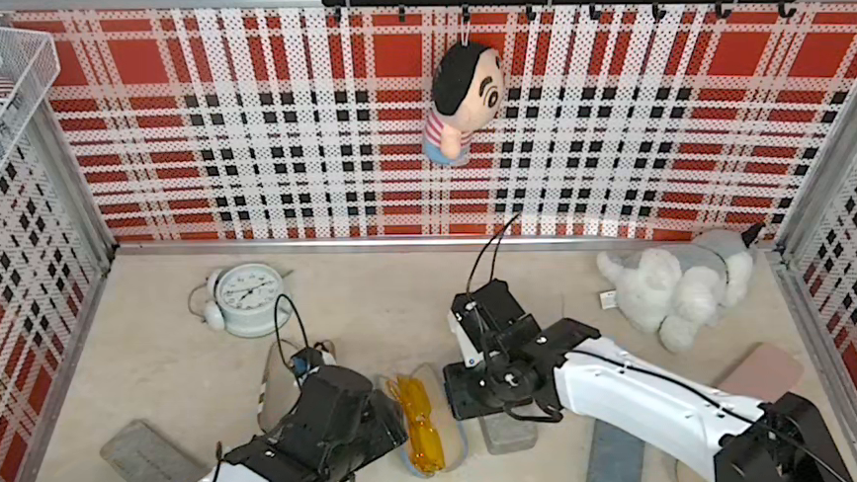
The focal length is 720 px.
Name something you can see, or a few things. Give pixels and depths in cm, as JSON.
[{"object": "white plush toy", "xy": [655, 291], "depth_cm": 105.2}]
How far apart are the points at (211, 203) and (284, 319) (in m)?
0.26
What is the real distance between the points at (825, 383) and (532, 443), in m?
0.47
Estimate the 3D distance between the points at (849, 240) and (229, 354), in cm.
97.5
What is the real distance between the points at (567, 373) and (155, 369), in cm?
68.6
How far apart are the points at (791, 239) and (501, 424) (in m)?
0.64
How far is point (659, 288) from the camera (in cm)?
104.5
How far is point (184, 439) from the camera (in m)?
1.00
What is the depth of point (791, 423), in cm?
52.2
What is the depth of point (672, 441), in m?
0.57
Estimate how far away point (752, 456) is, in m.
0.51
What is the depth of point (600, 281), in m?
1.14
